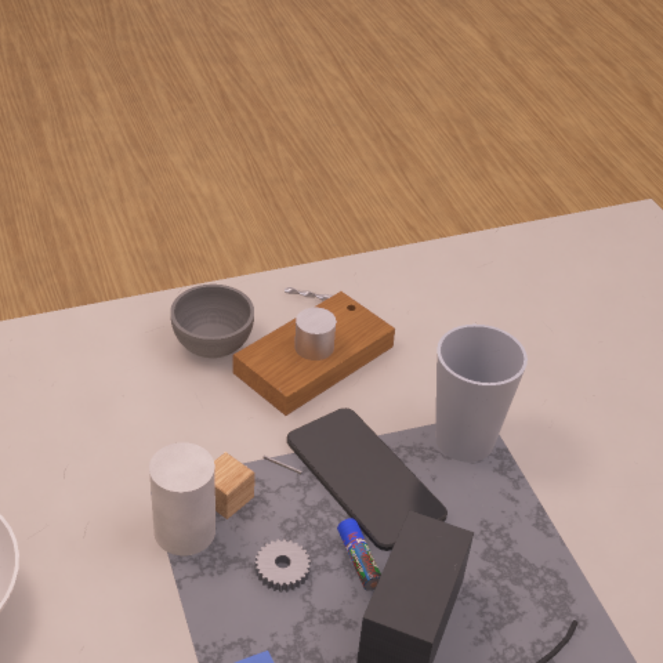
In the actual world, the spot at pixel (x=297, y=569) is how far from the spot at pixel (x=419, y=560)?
About 0.113 m
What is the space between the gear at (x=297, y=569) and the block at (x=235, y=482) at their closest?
About 0.048 m
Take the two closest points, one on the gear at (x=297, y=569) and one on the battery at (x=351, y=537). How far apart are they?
About 0.034 m
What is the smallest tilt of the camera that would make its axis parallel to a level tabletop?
About 42 degrees
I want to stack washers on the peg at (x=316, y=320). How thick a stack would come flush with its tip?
About 0.036 m
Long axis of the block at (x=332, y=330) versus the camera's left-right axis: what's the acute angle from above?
About 44 degrees
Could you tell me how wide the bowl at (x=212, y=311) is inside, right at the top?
About 0.078 m
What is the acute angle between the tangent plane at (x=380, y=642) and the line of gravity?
About 0 degrees
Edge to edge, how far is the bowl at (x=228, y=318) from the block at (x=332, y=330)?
About 0.008 m
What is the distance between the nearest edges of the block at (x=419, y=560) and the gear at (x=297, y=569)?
About 0.066 m
